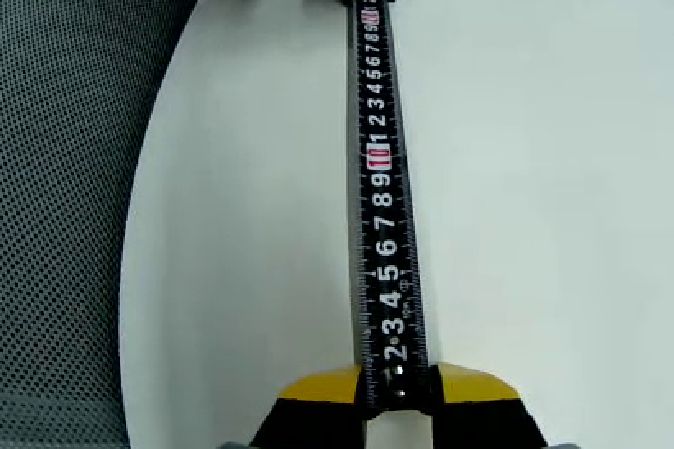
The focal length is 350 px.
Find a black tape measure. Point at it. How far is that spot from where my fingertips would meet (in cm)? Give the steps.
Where the fingertips would meet: at (398, 362), depth ≈ 12.5 cm
Black tape measure: at (387, 294), depth ≈ 12.4 cm
Ahead = object depth - fingertip depth = 12.4 - 12.5 = -0.1 cm
Right of the fingertips ≈ -0.4 cm
Down from the fingertips ≈ -2.9 cm
Distance = √(ahead² + right² + down²) = √((-0.1)² + (-0.4)² + (-2.9)²) = 2.9 cm
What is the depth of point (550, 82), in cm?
17.3
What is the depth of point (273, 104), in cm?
17.5
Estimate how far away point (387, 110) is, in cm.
15.5
